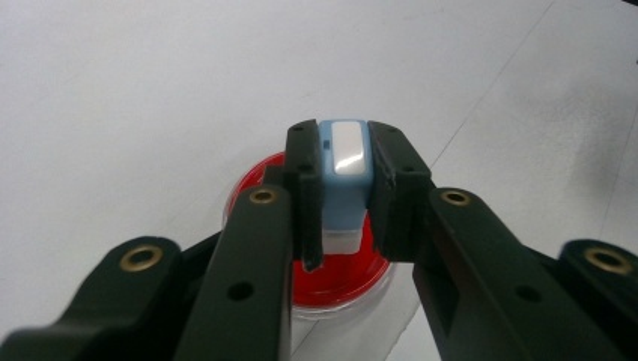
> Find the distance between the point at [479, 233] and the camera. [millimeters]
The depth is 60 mm.
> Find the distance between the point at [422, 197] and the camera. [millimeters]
The depth is 77 mm.
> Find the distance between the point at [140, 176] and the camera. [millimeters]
The depth is 160 mm.
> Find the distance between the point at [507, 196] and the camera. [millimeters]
The depth is 181 mm.
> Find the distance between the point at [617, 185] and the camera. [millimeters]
The depth is 194 mm.
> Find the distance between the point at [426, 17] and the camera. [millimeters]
The depth is 269 mm.
